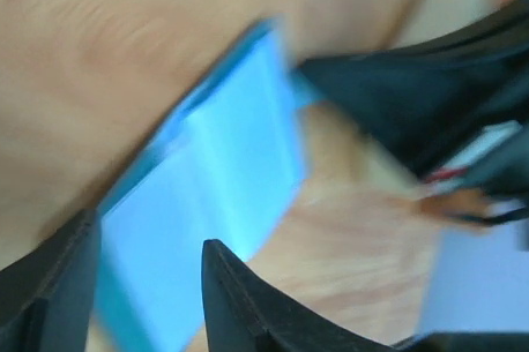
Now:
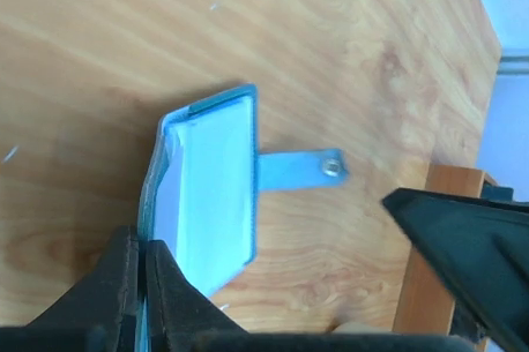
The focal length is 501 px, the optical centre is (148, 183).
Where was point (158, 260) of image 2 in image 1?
on the gripper
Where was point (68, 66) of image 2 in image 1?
out of view
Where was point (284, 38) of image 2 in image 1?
out of view
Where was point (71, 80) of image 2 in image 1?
out of view
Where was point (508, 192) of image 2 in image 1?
out of view
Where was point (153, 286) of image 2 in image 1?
on the gripper
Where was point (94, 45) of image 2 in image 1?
out of view
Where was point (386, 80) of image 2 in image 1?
out of view
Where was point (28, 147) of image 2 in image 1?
out of view
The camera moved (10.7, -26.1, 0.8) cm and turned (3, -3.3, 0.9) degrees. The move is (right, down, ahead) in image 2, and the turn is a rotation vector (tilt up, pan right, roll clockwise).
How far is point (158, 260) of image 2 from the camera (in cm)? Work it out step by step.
Same point in image 1: it moves with the camera, so can't triangulate
Depth by eye ≈ 11.7 cm
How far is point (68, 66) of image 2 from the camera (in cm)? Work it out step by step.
Same point in image 1: out of view, so can't triangulate
Depth by eye ≈ 18.5 cm
